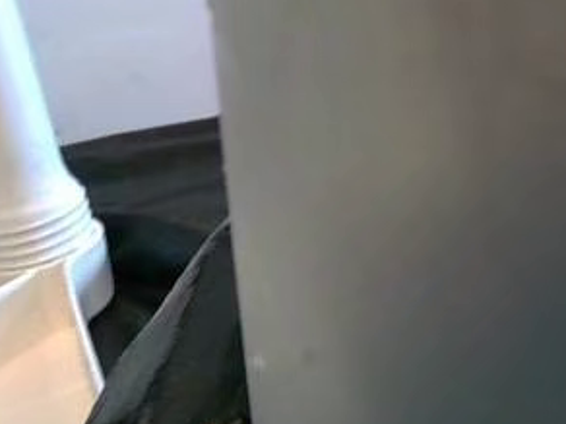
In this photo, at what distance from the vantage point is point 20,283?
0.324 meters

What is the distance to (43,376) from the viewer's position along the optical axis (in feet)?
1.017

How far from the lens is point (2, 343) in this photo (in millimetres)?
320

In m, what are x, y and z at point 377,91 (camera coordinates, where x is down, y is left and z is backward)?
(-0.008, -0.006, -0.051)

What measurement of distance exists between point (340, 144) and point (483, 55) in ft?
0.040

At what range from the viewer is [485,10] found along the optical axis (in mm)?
46

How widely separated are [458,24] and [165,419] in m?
0.037

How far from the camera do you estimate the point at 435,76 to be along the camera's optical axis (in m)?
0.049

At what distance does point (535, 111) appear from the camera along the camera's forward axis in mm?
48

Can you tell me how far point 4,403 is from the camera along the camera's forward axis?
11.84 inches

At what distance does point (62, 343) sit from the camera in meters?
0.322

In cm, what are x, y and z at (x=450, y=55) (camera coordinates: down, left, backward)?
(-1.0, -1.0, -4.8)

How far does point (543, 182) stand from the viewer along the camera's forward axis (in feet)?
0.164

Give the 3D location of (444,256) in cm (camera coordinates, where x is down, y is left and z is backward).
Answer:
(0.3, -1.1, -5.4)
